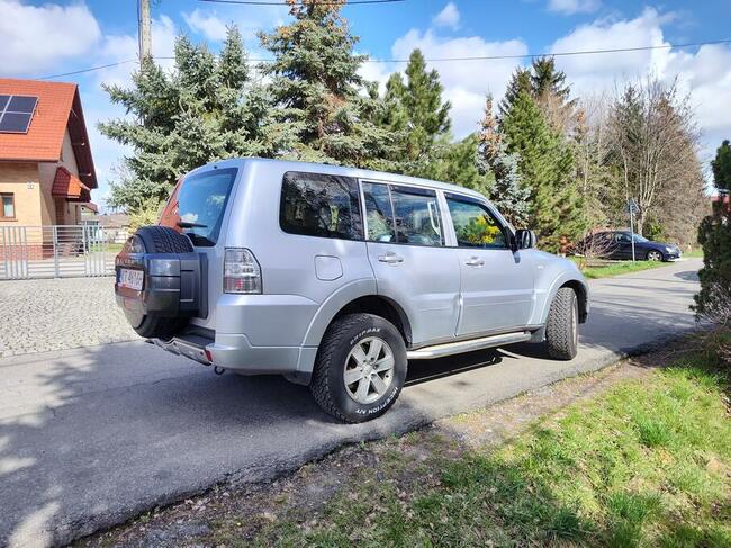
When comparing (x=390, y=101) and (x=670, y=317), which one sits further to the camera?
(x=390, y=101)

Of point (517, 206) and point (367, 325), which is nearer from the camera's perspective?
point (367, 325)

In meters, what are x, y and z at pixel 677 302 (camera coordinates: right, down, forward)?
(6.53, 0.59, 10.49)

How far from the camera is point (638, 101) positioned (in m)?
29.6

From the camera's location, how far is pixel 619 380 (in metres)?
5.02

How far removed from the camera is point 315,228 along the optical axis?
353cm

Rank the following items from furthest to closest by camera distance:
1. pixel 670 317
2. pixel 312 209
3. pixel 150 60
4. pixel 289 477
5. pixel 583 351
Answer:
pixel 150 60
pixel 670 317
pixel 583 351
pixel 312 209
pixel 289 477

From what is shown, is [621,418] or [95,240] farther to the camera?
[95,240]

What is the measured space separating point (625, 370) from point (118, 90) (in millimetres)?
12968

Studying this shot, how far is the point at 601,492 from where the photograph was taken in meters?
2.97

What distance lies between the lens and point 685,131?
1174 inches

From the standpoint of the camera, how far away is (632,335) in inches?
276

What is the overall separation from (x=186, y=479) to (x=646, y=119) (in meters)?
34.1

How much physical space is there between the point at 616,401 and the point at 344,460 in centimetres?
256

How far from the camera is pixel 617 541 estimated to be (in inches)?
99.3

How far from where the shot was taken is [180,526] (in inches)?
96.7

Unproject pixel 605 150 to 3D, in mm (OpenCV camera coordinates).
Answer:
(15510, -7991, 32406)

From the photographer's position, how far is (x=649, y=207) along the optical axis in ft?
105

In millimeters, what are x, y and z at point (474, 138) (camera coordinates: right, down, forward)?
(3395, -4222, 15695)

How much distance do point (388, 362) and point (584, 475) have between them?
1.49m

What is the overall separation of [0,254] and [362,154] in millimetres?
10140

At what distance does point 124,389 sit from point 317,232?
252 centimetres

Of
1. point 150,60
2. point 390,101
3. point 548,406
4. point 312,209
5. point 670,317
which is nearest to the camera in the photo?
point 312,209
